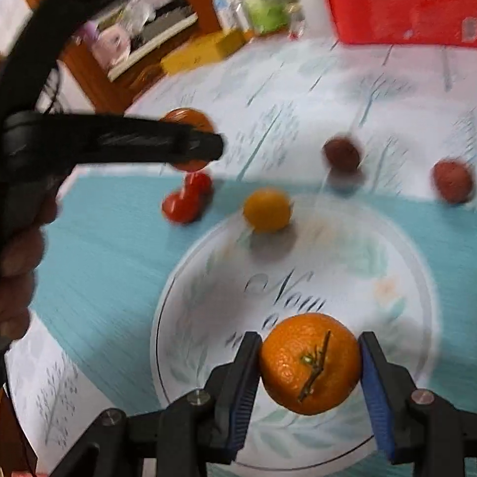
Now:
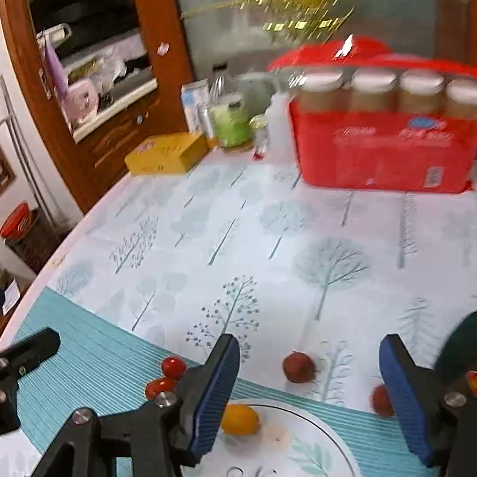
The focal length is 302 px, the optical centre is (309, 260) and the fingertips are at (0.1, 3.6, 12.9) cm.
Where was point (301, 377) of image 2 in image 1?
[344, 159]
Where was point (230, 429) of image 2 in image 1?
[255, 219]
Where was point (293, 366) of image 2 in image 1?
[335, 146]
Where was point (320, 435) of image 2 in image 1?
[371, 226]
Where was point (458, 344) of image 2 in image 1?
out of view
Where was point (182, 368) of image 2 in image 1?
[208, 183]
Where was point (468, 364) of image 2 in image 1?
out of view
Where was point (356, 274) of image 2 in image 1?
[402, 91]
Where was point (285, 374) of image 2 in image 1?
[325, 160]
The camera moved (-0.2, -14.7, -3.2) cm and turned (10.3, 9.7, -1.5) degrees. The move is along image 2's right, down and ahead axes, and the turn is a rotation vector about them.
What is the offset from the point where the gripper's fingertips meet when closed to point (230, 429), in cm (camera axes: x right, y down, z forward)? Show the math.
Same point in image 1: (255, 219)
Lens distortion: too large to triangulate
Depth ≈ 23.4 cm
Right of the camera ≈ -7.1 cm
Down from the camera ≈ 15.2 cm
From the fingertips = (right, down, depth) - fingertips = (-7.1, 15.2, 23.4) - (0.1, 3.6, 12.9) = (-7.2, 11.6, 10.5) cm
If I closed now, would that point be between the fingertips? no
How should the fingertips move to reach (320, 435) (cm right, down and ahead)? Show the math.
Same point in image 1: (371, 226)
Lens distortion: too large to triangulate
Depth ≈ 24.4 cm
Right of the camera ≈ 1.0 cm
Down from the camera ≈ 16.1 cm
From the fingertips = (right, down, depth) - fingertips = (1.0, 16.1, 24.4) - (0.1, 3.6, 12.9) = (0.9, 12.5, 11.5) cm
If I closed now, would that point be between the fingertips? no
